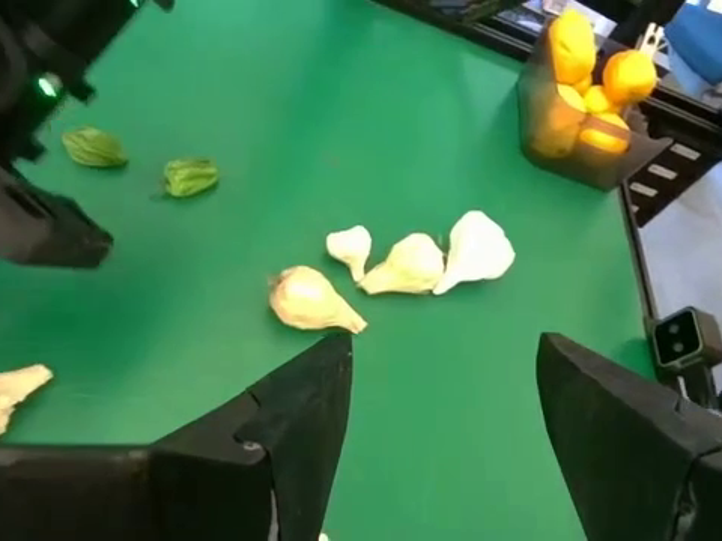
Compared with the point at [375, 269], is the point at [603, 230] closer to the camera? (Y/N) N
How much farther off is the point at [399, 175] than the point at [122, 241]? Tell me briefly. My estimate is 12.0 cm.
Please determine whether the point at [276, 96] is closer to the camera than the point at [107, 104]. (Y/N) N
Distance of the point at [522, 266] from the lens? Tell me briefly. Maybe 44.4 cm.
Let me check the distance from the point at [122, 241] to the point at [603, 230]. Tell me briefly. ~45.7 cm
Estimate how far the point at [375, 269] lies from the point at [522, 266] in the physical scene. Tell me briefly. Around 15.5 cm.
